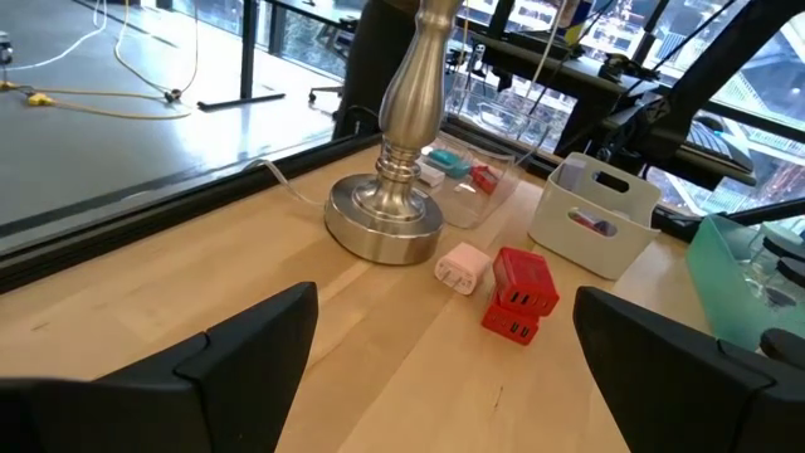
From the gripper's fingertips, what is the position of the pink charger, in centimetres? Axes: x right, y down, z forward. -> 4.4, 1.5, 28.5
